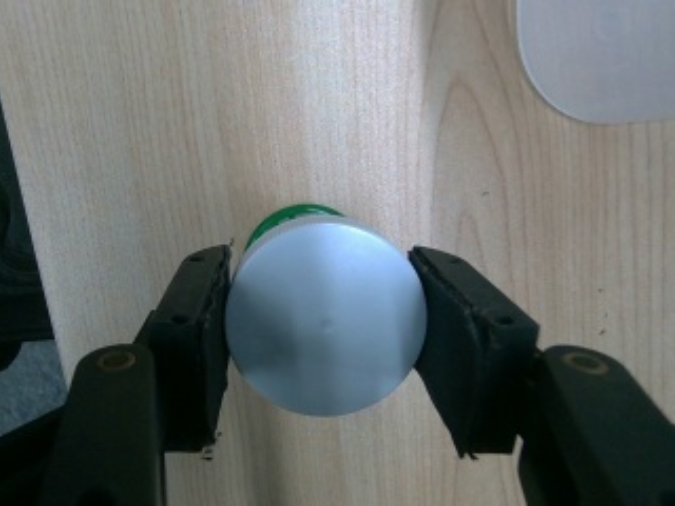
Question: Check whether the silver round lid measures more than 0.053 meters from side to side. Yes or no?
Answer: No.

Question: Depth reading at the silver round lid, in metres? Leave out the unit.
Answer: 0.084

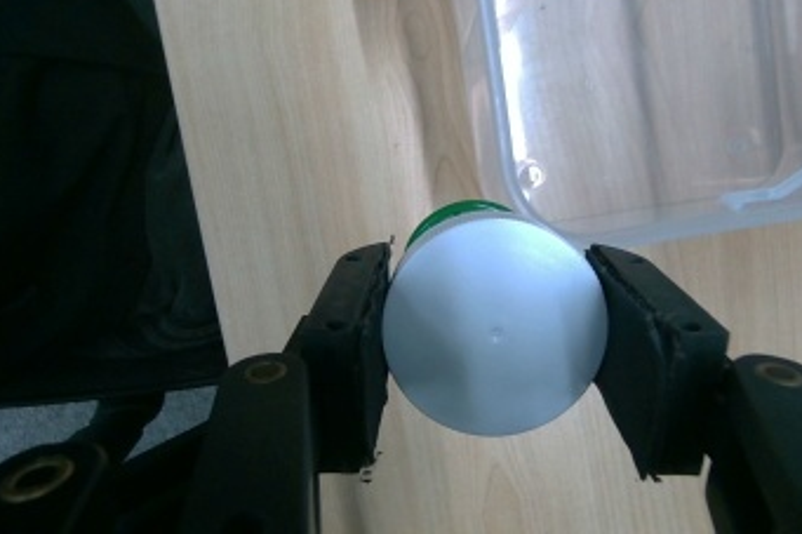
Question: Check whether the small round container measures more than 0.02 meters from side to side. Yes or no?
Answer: Yes.

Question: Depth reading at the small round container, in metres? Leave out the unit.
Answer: 0.086

